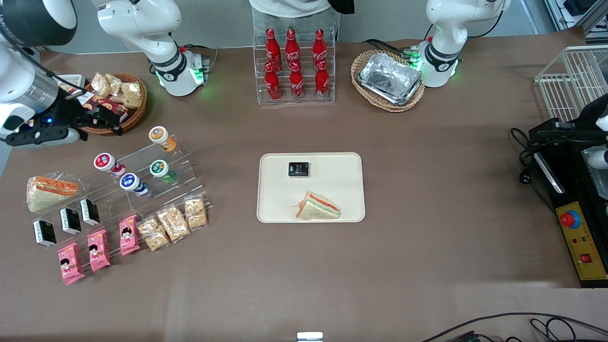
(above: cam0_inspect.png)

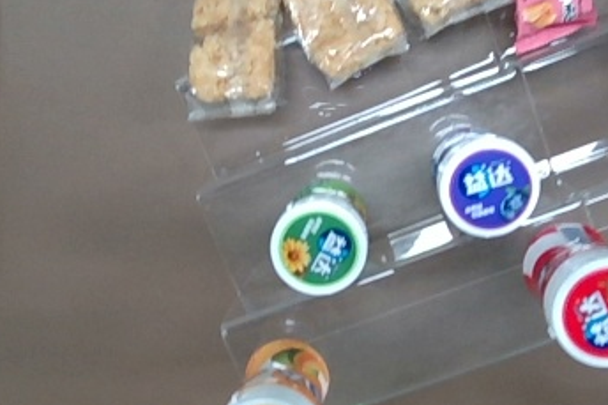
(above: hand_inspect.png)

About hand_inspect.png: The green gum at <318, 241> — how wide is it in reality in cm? ~5.9 cm
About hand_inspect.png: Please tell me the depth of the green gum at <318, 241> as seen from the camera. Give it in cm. ~38.3 cm
